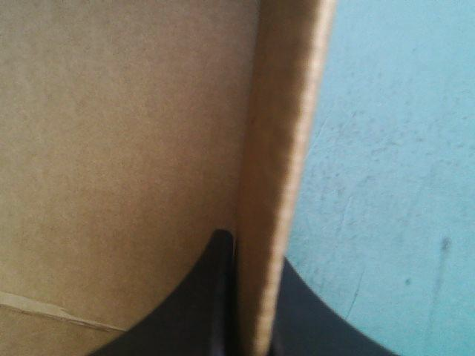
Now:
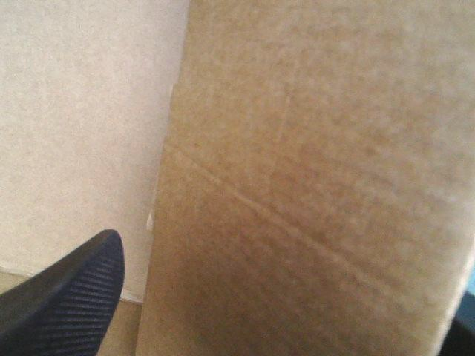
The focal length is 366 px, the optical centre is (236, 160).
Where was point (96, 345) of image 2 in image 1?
on the gripper
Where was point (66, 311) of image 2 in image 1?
on the gripper
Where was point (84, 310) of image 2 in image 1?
on the gripper
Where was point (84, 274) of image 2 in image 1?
on the gripper
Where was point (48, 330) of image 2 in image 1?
on the gripper
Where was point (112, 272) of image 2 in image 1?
on the gripper
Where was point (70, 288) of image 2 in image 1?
on the gripper
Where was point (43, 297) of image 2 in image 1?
on the gripper
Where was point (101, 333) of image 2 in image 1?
on the gripper
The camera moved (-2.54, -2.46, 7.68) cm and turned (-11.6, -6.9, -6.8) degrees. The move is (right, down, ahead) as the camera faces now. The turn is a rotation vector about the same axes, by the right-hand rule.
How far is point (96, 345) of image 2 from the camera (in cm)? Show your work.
Match in image 1: it moves with the camera, so can't triangulate
Depth by eye: about 10.4 cm
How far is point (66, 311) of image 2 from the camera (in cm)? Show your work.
Match in image 1: it moves with the camera, so can't triangulate
Depth by eye: about 8.6 cm
